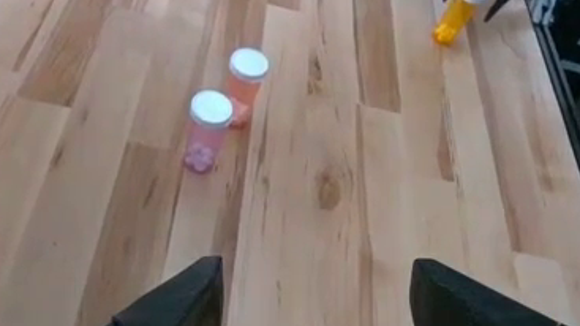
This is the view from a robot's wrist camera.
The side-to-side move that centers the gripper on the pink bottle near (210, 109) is 5.4 cm to the left.
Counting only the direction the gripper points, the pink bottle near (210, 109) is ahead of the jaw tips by 22.4 cm.
